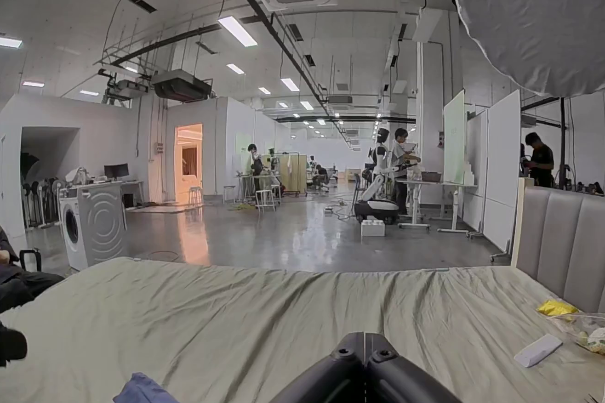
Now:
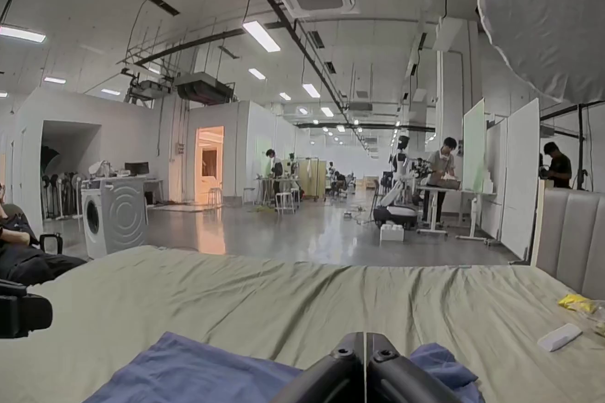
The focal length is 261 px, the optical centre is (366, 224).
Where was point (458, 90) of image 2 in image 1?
[438, 81]
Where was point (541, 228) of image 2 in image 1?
[522, 226]
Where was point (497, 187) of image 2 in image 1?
[478, 179]
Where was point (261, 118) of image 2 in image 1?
[240, 113]
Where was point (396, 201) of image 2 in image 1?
[378, 195]
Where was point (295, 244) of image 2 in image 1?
[278, 242]
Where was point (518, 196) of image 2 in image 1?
[499, 189]
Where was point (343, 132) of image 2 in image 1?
[324, 125]
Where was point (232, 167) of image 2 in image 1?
[212, 165]
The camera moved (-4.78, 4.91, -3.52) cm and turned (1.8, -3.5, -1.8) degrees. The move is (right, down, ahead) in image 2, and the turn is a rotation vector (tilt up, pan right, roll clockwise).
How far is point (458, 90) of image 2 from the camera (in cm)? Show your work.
Same point in image 1: (438, 81)
Lens distortion: too large to triangulate
Depth by eye ~ 538.3 cm
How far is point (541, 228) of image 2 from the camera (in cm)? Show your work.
Same point in image 1: (522, 226)
Lens distortion: too large to triangulate
Depth by eye ~ 94.7 cm
